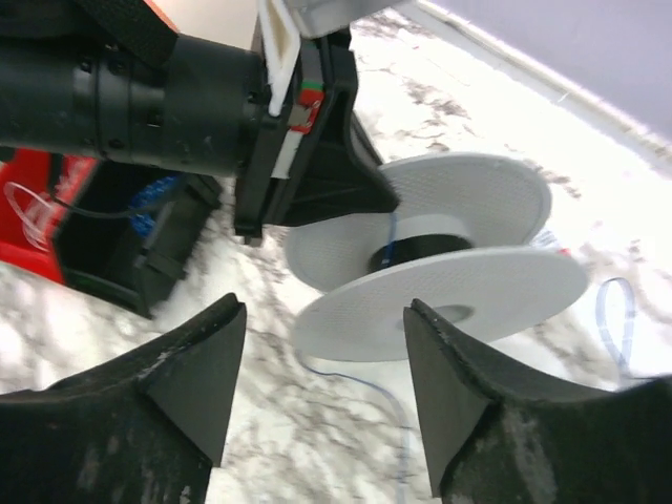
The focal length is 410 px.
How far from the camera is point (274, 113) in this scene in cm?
14.5

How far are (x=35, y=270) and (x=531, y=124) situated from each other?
578 millimetres

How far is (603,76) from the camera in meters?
0.432

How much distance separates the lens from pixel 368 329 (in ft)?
0.901

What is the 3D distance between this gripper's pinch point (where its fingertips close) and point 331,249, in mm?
140

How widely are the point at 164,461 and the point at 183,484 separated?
1.4cm

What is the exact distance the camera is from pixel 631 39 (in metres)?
0.385

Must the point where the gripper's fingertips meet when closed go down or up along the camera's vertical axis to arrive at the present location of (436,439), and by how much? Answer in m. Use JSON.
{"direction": "down", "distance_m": 0.027}

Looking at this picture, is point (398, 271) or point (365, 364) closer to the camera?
point (398, 271)

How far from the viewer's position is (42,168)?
0.504 meters

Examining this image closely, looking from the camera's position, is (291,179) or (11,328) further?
(11,328)

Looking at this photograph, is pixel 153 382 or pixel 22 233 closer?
pixel 153 382

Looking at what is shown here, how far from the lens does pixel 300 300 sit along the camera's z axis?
0.425 m

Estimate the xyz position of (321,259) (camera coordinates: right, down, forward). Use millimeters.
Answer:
(-12, 3, 294)

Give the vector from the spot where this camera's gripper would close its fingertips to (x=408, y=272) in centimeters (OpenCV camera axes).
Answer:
(4.2, -1.0, 6.7)

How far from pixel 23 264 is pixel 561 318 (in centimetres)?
57.1

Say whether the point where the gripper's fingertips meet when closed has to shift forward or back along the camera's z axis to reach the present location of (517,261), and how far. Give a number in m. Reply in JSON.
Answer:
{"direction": "forward", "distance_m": 0.066}

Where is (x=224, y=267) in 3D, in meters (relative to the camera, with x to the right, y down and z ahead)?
(-0.127, 0.013, 0.456)

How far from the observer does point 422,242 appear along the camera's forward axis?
270 millimetres

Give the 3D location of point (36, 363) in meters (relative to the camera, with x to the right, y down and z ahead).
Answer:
(-0.340, 0.122, 0.456)

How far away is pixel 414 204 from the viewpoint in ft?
0.844

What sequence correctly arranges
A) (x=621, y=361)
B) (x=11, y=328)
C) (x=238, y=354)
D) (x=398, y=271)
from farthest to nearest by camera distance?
(x=11, y=328), (x=621, y=361), (x=398, y=271), (x=238, y=354)

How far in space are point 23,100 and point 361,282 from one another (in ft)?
0.529

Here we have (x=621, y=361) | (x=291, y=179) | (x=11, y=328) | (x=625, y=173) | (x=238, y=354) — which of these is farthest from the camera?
(x=11, y=328)

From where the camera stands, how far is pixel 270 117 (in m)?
0.147

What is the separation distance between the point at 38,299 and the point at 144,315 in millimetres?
177

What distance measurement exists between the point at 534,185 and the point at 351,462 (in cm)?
27.3
